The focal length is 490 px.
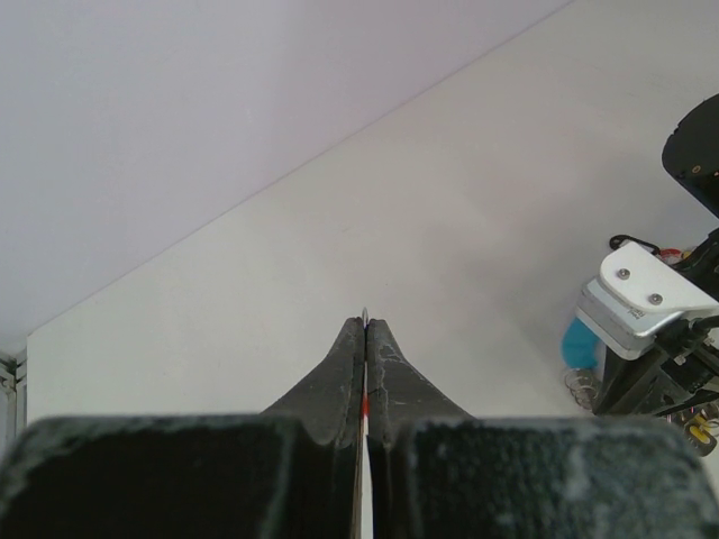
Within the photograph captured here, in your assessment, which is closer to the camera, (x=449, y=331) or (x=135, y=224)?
(x=449, y=331)

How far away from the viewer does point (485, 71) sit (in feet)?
2.439

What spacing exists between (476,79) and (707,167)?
553 millimetres

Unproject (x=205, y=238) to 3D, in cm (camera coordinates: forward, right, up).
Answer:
(69.5, -21.9, 4.4)

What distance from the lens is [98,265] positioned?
67.3 cm

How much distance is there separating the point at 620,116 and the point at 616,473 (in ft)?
2.199

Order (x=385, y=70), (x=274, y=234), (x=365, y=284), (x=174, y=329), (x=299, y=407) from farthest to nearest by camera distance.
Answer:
1. (x=385, y=70)
2. (x=274, y=234)
3. (x=174, y=329)
4. (x=365, y=284)
5. (x=299, y=407)

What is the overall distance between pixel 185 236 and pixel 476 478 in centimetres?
73.1

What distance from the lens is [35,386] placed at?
614 millimetres

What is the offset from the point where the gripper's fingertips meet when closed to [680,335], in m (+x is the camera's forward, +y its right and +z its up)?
(0.083, 0.156, -0.014)

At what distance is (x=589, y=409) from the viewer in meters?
0.387

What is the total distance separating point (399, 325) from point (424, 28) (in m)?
0.458

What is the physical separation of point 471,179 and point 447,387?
0.281m

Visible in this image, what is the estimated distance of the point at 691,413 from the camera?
13.86 inches

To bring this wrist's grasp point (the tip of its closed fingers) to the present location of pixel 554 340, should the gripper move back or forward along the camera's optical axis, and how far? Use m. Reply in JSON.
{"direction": "forward", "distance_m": 0.287}

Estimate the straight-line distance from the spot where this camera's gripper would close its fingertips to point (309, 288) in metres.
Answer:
0.428

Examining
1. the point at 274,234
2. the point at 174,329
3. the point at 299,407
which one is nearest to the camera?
the point at 299,407

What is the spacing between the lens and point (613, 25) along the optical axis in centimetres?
71.9

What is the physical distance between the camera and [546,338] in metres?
0.439

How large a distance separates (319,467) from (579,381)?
415mm

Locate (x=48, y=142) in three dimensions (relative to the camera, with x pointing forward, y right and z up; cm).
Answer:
(56.4, -35.6, 14.6)

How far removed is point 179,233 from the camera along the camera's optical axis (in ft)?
2.306

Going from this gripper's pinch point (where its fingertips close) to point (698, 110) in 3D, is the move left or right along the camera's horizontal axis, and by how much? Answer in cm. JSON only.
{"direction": "right", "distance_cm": 18.2}

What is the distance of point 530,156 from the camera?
0.595 meters

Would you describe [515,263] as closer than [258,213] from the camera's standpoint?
Yes

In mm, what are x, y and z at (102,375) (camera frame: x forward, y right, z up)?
(588, -309, -128)

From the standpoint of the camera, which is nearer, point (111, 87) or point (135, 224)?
point (111, 87)
